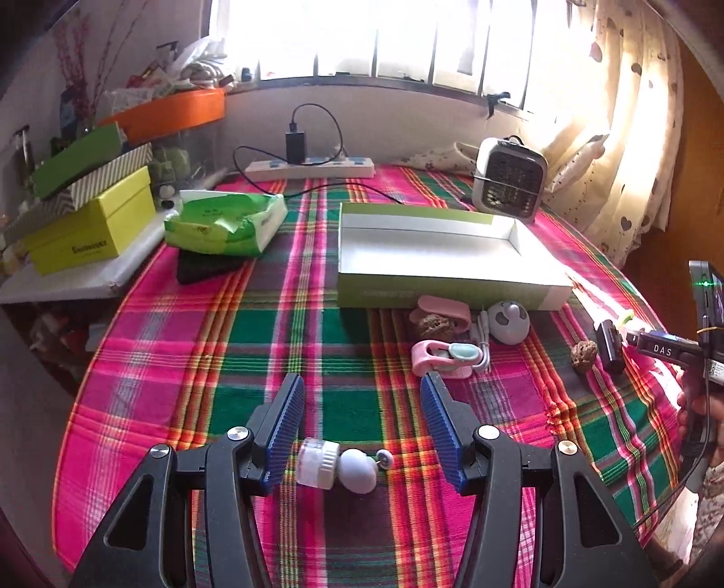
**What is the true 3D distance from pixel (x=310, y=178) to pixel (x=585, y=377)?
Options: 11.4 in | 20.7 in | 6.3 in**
20.7 in

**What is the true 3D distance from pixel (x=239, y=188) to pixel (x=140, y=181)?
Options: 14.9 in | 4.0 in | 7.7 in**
7.7 in

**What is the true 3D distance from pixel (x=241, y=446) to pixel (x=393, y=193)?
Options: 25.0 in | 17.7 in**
17.7 in

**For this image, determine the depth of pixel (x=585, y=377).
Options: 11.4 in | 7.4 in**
7.4 in

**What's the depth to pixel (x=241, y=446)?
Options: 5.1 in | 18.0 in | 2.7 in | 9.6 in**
2.7 in

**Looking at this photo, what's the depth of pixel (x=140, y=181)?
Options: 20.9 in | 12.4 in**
12.4 in

